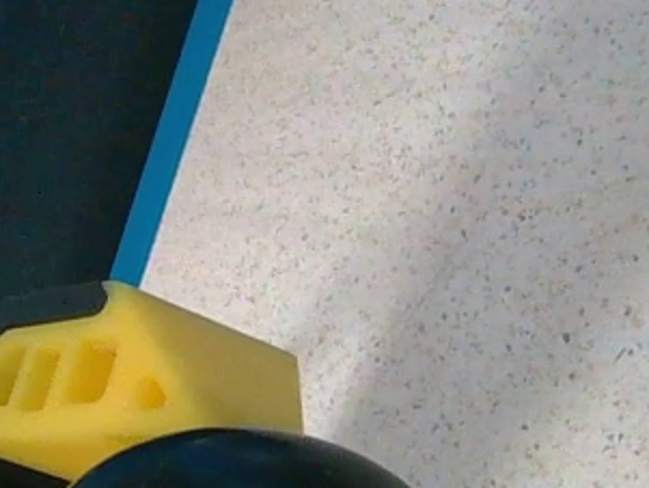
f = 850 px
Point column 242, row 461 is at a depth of 8 centimeters.
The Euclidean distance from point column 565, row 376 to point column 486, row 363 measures 4 centimeters.
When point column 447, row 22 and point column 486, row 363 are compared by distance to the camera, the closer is point column 486, row 363.
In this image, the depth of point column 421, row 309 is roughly 41 centimeters.
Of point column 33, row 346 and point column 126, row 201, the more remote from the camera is point column 126, row 201.
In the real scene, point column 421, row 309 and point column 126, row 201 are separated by 39 centimeters, point to point.
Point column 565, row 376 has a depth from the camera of 34 centimeters.
